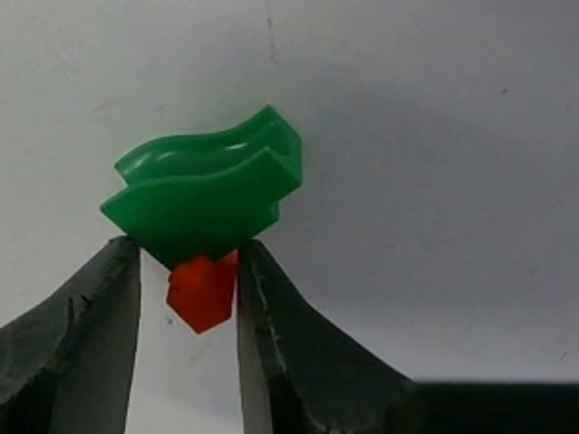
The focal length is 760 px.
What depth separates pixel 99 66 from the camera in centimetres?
13.3

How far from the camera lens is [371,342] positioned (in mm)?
175

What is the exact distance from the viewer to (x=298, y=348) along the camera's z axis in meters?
0.092

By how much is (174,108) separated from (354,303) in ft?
0.197

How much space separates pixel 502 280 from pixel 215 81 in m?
0.074

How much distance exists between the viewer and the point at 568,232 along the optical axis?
157 mm

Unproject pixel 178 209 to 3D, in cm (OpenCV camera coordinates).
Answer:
(-2.0, -0.1, 13.4)

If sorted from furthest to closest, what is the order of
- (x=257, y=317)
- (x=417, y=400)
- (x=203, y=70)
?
(x=203, y=70) > (x=257, y=317) > (x=417, y=400)

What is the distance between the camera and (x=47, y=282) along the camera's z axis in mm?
164

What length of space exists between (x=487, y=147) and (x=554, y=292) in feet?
0.133

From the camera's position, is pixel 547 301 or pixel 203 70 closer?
pixel 203 70

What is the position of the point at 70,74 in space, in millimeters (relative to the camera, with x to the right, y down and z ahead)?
(-40, -26, 134)

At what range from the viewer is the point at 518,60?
13.4 cm

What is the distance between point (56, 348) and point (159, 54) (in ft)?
0.202

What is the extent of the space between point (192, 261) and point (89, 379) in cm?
4.4

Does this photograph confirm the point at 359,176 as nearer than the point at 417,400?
No

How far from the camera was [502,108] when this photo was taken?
140 millimetres

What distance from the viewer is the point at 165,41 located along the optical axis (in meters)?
0.130

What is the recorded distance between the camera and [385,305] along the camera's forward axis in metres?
0.168

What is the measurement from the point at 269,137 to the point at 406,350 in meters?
0.067

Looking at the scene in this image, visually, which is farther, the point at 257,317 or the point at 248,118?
the point at 248,118

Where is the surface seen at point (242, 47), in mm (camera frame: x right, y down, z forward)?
(-8, -30, 131)

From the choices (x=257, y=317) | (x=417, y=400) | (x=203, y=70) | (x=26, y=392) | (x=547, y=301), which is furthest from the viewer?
(x=547, y=301)
